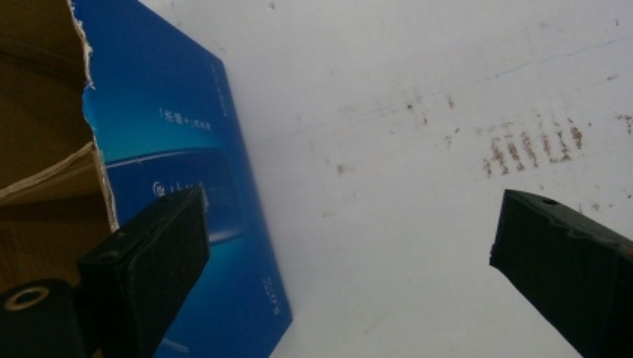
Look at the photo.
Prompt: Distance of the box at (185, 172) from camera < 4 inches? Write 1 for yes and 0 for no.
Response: 0

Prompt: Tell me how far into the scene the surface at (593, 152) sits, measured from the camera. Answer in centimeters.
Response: approx. 24.1 centimeters

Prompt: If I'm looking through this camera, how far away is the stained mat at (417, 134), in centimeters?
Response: approx. 26.5 centimeters

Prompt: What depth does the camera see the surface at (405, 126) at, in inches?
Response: approx. 10.5 inches

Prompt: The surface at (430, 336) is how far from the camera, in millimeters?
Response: approx. 271 millimeters

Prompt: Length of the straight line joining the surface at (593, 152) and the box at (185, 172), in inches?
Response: approx. 11.4 inches

